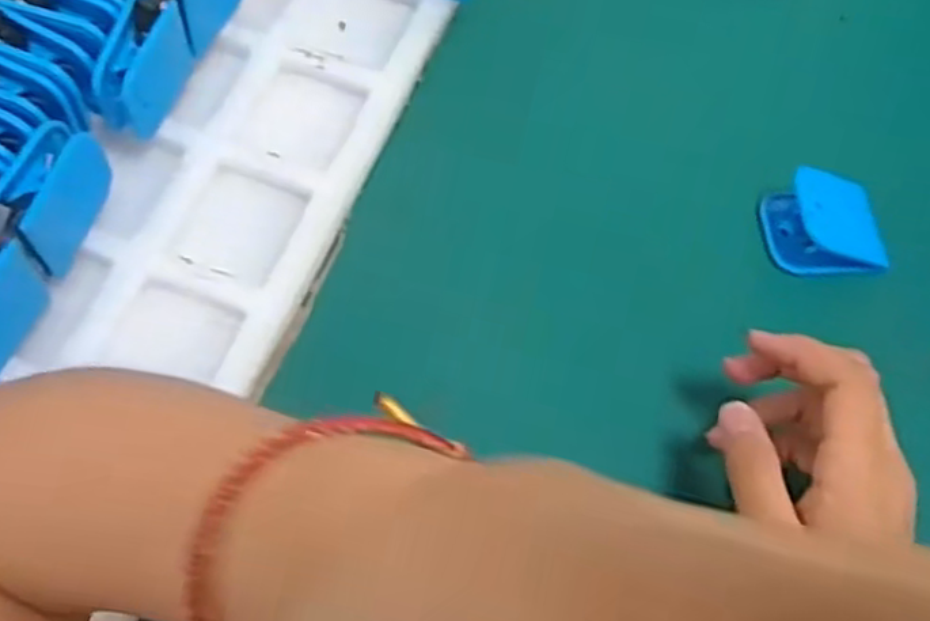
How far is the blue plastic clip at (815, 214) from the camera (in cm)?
43.2
